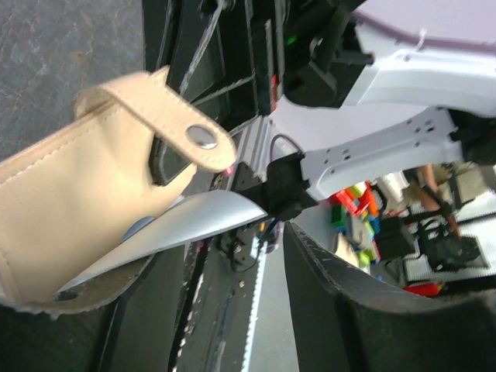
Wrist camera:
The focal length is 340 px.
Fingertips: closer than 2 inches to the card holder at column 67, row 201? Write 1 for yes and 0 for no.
0
